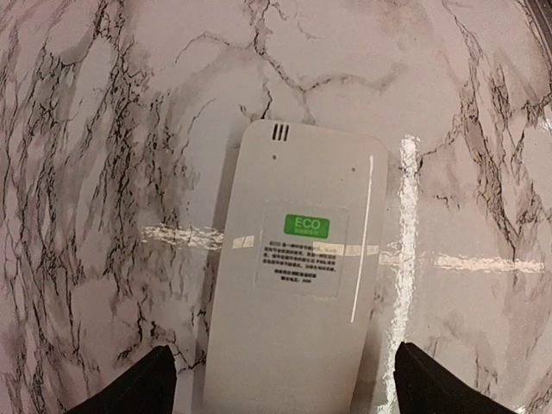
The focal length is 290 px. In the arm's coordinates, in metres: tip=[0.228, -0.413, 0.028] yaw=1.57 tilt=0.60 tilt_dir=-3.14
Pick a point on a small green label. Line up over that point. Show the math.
Small green label: pixel (305, 226)
Spot straight below the gripper: (284, 364)
Offset right in the picture ≈ 0.009 m
Offset up in the picture ≈ 0.048 m
Picture right, in the arm's axes = (cos(yaw), sin(yaw)) = (cos(1.57), sin(1.57)) = (0.001, 1.000)
Picture up, in the arm's axes = (-sin(yaw), cos(yaw)) = (-1.000, 0.001)
Move = offset right × picture right + offset up × picture up = 0.009 × (0.001, 1.000) + 0.048 × (-1.000, 0.001) = (-0.048, 0.009) m
Goal = tip + move = (0.228, -0.413) + (-0.048, 0.009) = (0.180, -0.404) m
Distance to move = √((-0.048)² + 0.009²) = 0.049 m
Lined up to begin with (within 0.02 m)? 0.049 ≥ 0.02, so no
